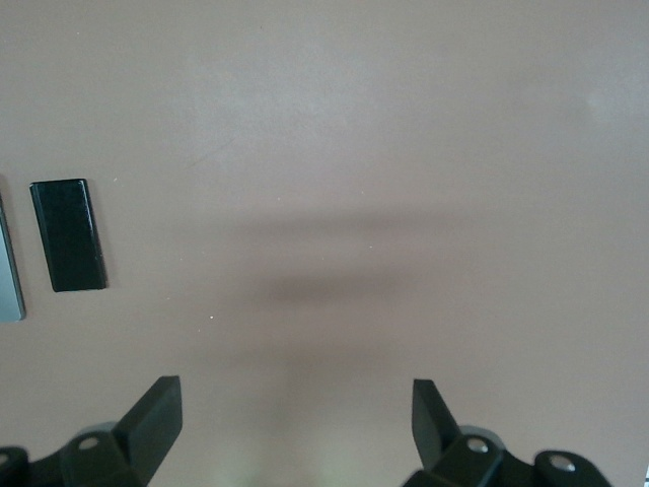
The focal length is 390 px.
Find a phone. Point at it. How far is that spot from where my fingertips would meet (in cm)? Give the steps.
Where the fingertips would meet: pixel (301, 388), depth ~ 16.4 cm
Phone: pixel (62, 202), depth ~ 53.5 cm
Forward = object depth - fingertip depth = 53.5 - 16.4 = 37.1 cm
Right of the fingertips ~ -35.4 cm
Down from the fingertips ~ -11.8 cm
Total distance = sqrt(forward**2 + right**2 + down**2) = sqrt(37.1**2 + (-35.4)**2 + (-11.8)**2) = 52.6 cm
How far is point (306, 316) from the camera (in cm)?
59.0
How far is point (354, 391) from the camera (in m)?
0.621
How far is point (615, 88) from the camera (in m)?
0.531
